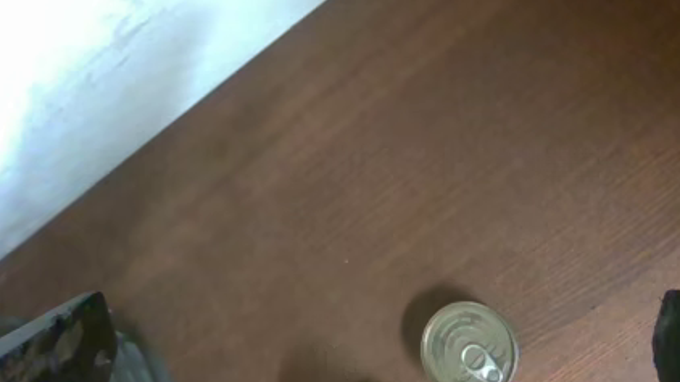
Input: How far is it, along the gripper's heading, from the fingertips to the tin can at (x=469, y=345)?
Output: 0.232 meters.
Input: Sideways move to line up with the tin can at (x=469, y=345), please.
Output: Right: 0.063 meters.
